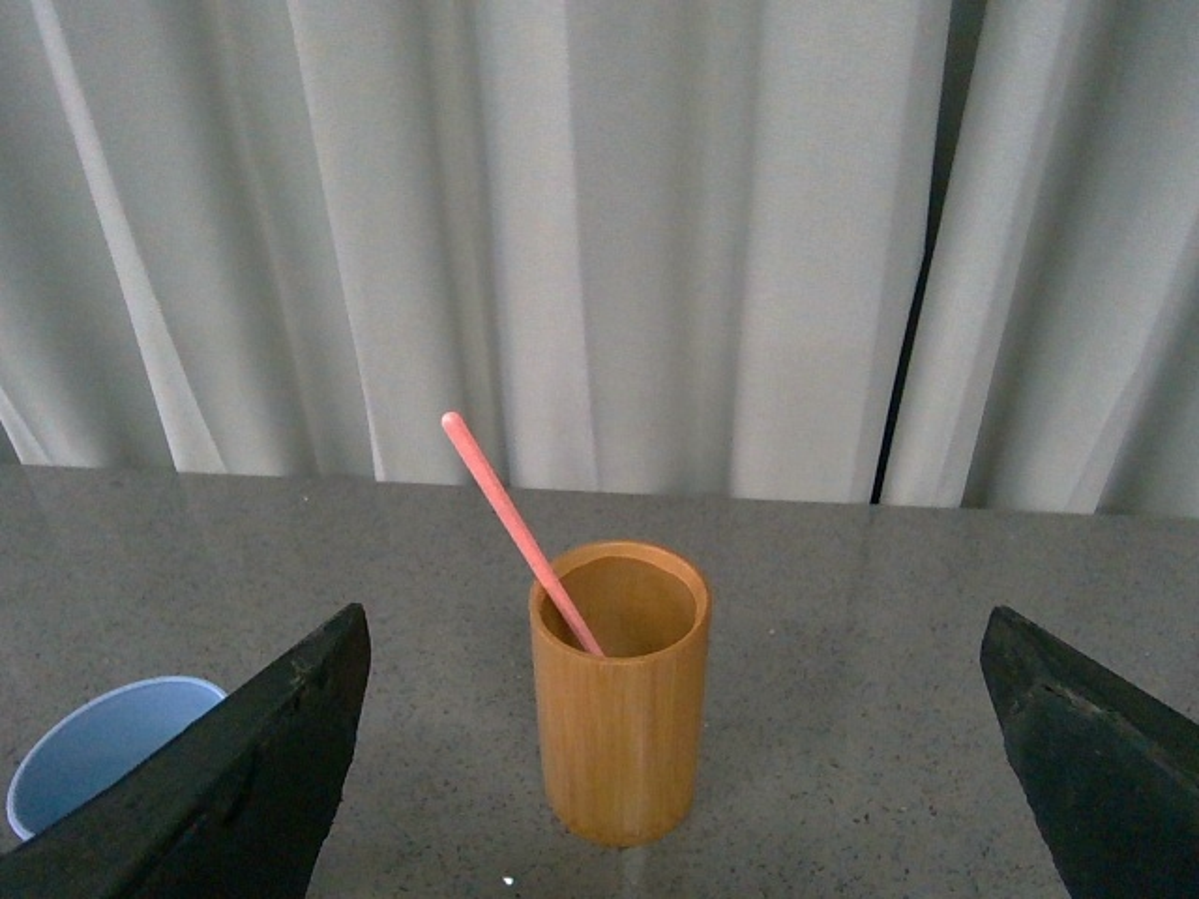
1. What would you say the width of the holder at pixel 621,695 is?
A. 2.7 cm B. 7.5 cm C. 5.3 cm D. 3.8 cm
B. 7.5 cm
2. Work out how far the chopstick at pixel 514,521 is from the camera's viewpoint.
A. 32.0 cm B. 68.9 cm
A. 32.0 cm
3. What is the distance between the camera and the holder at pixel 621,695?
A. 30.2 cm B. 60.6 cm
A. 30.2 cm
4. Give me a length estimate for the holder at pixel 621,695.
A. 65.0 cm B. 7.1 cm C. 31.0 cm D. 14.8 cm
D. 14.8 cm
